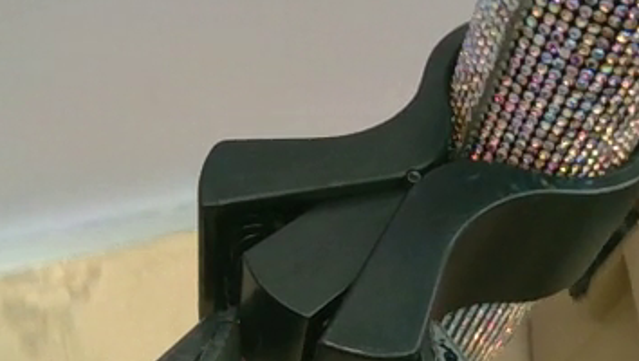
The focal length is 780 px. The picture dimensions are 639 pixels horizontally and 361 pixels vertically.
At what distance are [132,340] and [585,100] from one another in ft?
1.272

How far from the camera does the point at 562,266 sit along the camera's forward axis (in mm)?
147

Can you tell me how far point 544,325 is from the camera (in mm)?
563

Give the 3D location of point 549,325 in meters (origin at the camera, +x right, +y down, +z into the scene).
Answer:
(0.169, 0.106, 0.553)

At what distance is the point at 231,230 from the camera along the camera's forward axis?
131 mm

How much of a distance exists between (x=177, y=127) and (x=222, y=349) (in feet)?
1.318

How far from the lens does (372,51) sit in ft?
1.901

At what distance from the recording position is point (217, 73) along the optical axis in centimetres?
49.7

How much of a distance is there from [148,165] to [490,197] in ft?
1.370

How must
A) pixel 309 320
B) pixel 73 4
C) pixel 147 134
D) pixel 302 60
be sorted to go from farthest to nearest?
pixel 302 60 > pixel 147 134 > pixel 73 4 > pixel 309 320

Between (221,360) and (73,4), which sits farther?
(73,4)

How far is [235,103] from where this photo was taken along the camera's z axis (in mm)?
530

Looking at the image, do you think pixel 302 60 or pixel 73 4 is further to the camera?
pixel 302 60

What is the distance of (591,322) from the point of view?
0.488m

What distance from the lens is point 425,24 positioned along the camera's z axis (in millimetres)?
594

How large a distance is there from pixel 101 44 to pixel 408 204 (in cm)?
33.8

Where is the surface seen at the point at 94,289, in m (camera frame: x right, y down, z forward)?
(-0.136, 0.067, 0.479)

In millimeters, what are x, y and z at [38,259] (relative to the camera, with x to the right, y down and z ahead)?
(-169, 48, 481)

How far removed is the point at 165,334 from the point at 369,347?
38.2 centimetres

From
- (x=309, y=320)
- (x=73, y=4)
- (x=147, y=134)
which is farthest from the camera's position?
(x=147, y=134)

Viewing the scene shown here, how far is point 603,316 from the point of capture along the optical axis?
0.474m

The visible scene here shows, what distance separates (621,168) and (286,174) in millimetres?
61

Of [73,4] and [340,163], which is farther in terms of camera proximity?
[73,4]
